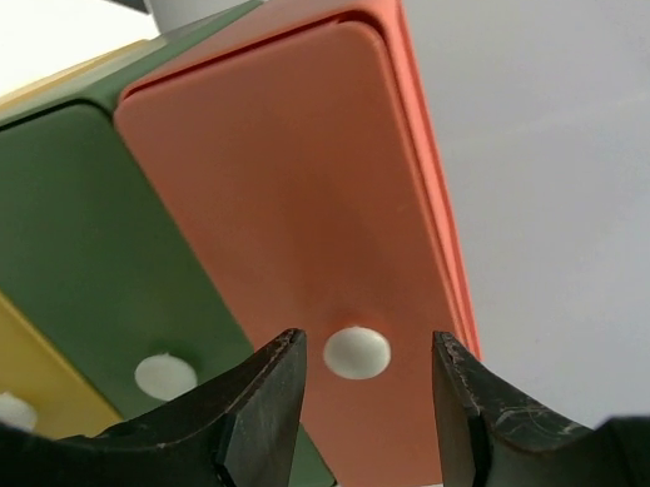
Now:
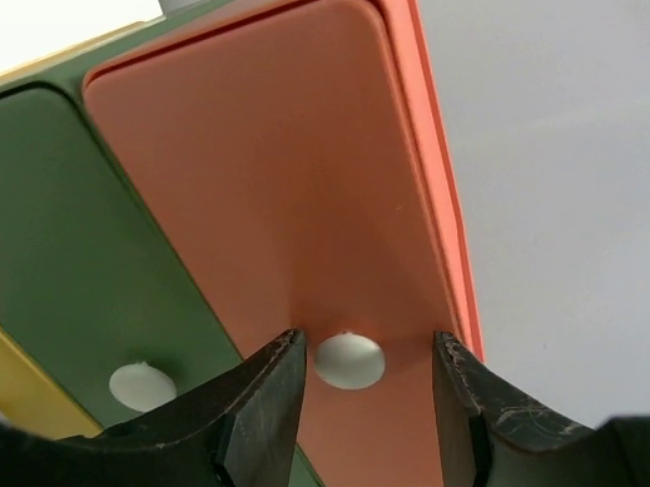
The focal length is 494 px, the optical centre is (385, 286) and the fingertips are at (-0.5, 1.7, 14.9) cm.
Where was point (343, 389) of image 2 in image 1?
[351, 379]
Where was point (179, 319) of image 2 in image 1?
[196, 312]
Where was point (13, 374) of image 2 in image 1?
[41, 368]
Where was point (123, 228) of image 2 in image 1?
[144, 229]
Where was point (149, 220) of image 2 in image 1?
[168, 222]
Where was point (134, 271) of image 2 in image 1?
[154, 268]
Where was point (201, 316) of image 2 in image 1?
[218, 310]
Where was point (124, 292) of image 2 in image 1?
[145, 287]
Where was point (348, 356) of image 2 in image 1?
[355, 347]
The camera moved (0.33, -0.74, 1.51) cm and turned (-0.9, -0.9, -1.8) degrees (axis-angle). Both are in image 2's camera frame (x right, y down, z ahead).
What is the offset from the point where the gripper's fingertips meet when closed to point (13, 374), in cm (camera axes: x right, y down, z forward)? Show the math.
Same point in image 1: (41, 368)
Lens distortion: small
With the camera's turn undone = (41, 368) rotated by (0.9, 0.9, 1.8) degrees = (51, 349)
Disparity in x = 51 - 13 = 38 px
Pixels from centre = 51 - 385 = -334 px
Depth = (focal length * move right - pixels from centre * move ahead) / disparity = (494 * 0.33 - (-334) * 1.51) / 38 = (163.02 - (-504.34)) / 38 = 667.36 / 38 = 17.6 cm
Right of the camera ~ -13.5 cm
Down from the camera ~ 3.2 cm
Offset = (right, down, depth) - fingertips = (-13.5, 3.2, 17.6) - (-0.5, 1.7, 14.9) = (-13.0, 1.5, 2.7) cm
Between the fingers? no
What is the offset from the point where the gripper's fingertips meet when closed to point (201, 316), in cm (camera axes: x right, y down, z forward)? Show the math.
Same point in image 1: (218, 310)
Lens distortion: small
With the camera's turn undone = (218, 310) rotated by (0.9, 0.9, 1.8) degrees = (226, 297)
Disparity in x = 226 - 201 = 25 px
Pixels from centre = 226 - 385 = -159 px
Depth = (focal length * move right - pixels from centre * move ahead) / disparity = (494 * 0.33 - (-159) * 1.51) / 25 = (163.02 - (-240.09)) / 25 = 403.11 / 25 = 16.1 cm
Right of the camera = (x - centre x) * depth / focal length = (201 - 385) * 16.1 / 494 = -6.0 cm
Down from the camera = (y - centre y) * depth / focal length = (316 - 286) * 16.1 / 494 = 1.0 cm
Offset = (right, down, depth) - fingertips = (-6.0, 1.0, 16.1) - (-0.5, 1.7, 14.9) = (-5.5, -0.7, 1.2) cm
Between the fingers? no
